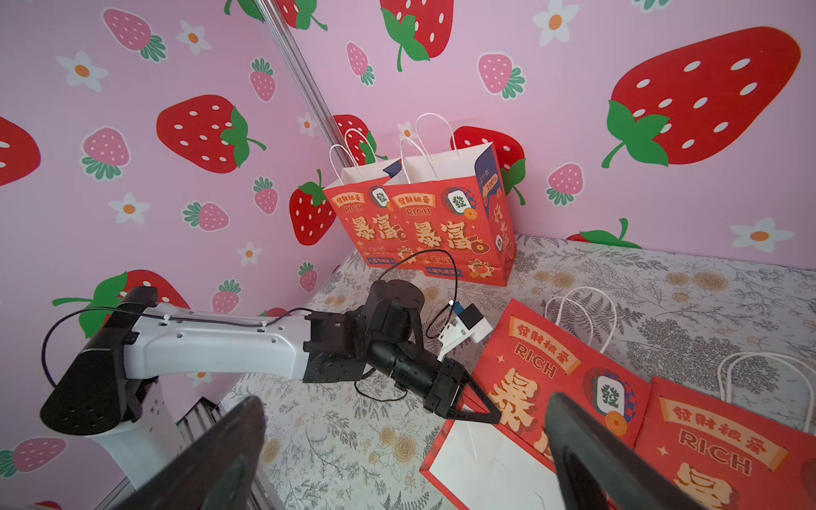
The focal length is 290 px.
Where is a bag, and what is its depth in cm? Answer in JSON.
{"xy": [446, 194], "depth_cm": 53.4}
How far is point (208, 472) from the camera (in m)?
0.070
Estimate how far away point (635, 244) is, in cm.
58.3
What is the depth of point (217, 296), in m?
0.755
